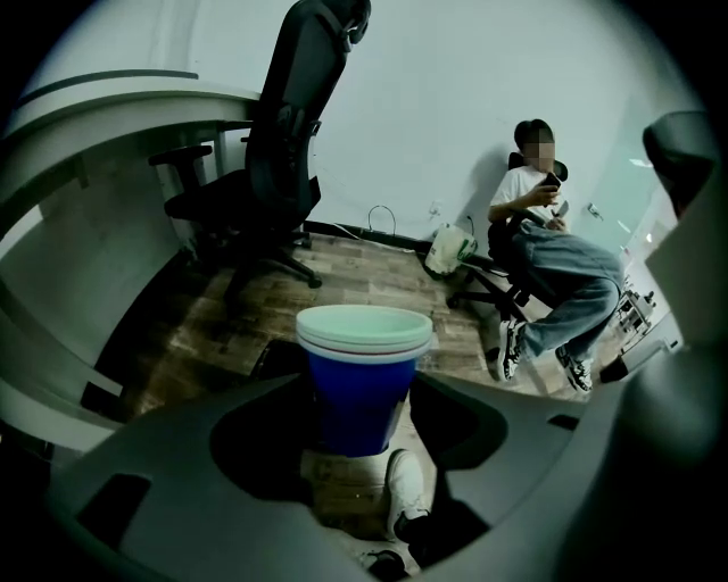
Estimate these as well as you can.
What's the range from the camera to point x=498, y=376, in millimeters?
676 mm

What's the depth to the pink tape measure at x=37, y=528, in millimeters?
Not in the image

